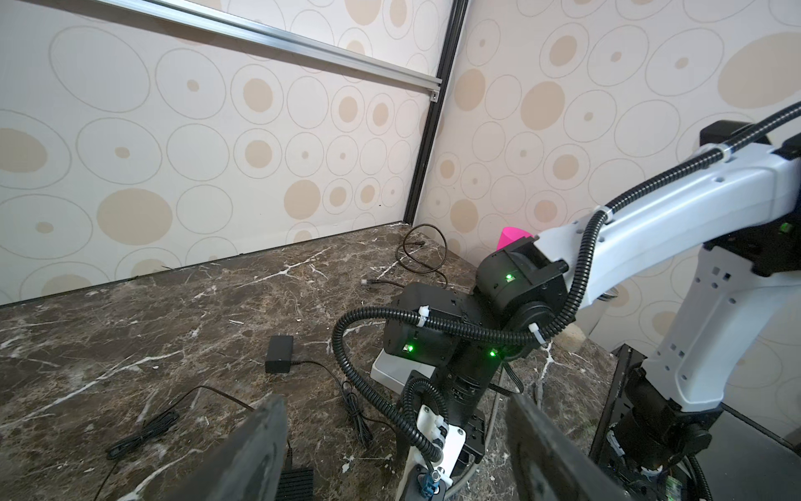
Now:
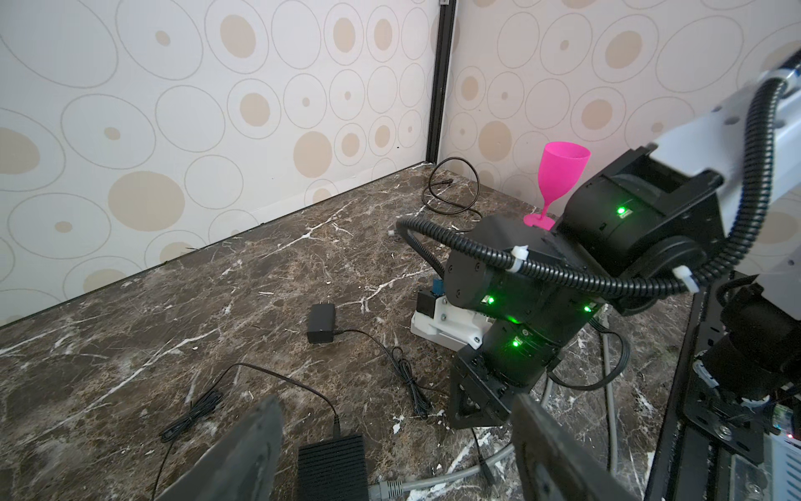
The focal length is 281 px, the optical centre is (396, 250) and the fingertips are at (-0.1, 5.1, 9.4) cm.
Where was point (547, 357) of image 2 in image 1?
[470, 398]
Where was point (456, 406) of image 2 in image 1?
[400, 449]
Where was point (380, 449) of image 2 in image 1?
[327, 487]
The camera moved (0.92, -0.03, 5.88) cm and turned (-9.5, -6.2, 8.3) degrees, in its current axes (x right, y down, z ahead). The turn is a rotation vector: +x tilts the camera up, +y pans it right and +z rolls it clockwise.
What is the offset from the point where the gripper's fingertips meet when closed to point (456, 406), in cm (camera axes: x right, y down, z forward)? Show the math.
Match in image 1: (400, 449)
Lens distortion: small, but non-square pixels can throw off triangulation
Depth: about 29.8 cm
Right of the camera: about 6.4 cm
Down from the camera: about 15.5 cm
From the fingertips = (right, down, depth) - fingertips = (6.4, 15.5, 29.8) - (-0.1, 5.1, 9.4) = (6.5, 10.4, 20.4) cm
Between the fingers? no
